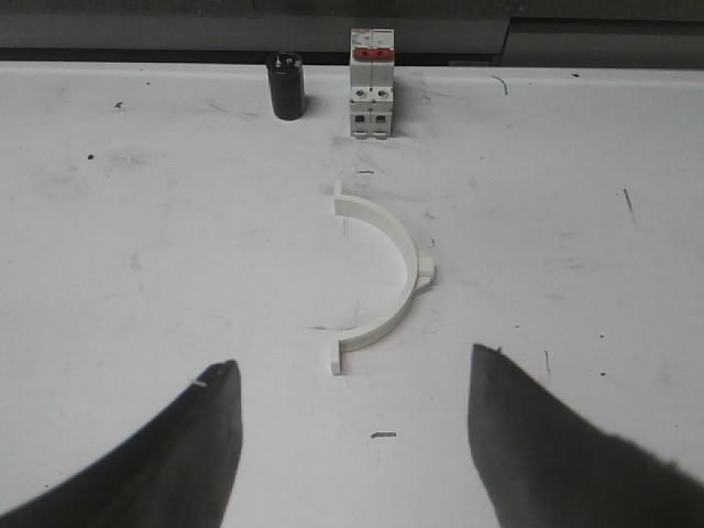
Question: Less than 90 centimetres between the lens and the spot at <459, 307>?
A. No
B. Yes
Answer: B. Yes

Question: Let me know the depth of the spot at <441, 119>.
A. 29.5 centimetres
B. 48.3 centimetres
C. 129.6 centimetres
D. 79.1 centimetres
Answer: B. 48.3 centimetres

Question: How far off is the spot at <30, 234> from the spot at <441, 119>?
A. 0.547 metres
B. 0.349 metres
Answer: B. 0.349 metres

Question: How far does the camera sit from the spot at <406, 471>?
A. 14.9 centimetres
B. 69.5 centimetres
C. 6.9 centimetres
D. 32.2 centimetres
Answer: D. 32.2 centimetres

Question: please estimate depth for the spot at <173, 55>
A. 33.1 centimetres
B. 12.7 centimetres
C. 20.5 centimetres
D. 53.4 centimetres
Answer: D. 53.4 centimetres

